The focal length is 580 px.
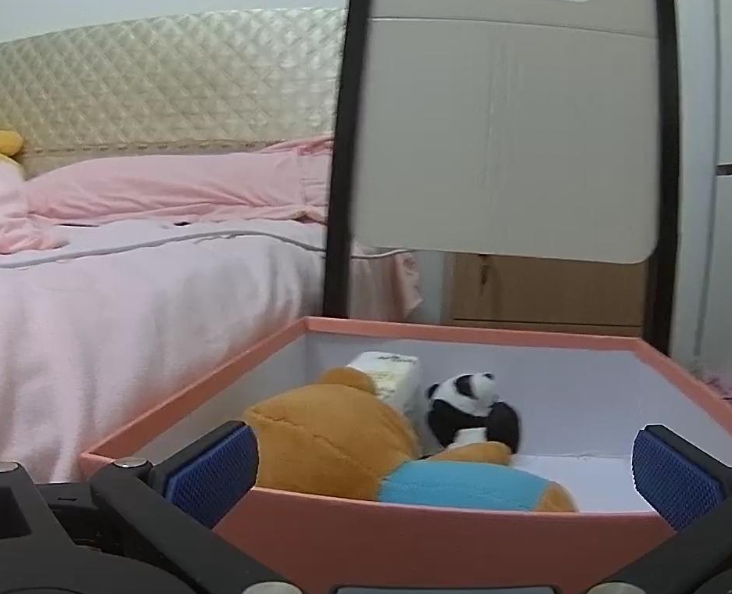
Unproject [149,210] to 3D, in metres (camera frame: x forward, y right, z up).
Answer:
(0.938, -0.368, 0.142)

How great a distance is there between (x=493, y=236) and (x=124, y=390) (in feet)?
1.233

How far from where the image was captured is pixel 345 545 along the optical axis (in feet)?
0.638

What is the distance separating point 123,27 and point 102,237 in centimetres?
100.8

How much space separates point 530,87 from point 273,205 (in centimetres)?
52.2

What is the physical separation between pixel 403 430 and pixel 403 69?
14.37 inches

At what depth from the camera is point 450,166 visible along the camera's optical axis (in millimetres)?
538

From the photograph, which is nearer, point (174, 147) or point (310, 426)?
point (310, 426)

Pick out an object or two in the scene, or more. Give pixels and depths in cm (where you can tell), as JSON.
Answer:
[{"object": "open orange box", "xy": [450, 527], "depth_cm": 18.5}, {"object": "white tissue pack", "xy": [387, 378]}, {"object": "small panda plush", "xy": [469, 409], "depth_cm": 45.1}, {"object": "blue shirt", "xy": [464, 484], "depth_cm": 27.2}, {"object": "pink bed", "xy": [19, 296], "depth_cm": 28.0}]

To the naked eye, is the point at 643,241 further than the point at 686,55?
No

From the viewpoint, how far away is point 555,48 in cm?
51.3

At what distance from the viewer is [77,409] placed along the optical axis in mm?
225

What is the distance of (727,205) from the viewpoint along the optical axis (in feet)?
4.040

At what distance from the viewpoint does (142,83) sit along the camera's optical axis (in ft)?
4.261

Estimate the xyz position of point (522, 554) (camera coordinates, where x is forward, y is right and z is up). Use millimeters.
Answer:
(181, 51, -88)

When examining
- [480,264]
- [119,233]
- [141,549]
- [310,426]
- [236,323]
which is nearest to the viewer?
[141,549]

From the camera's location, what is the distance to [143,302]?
1.095 feet

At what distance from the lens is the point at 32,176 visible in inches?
53.11
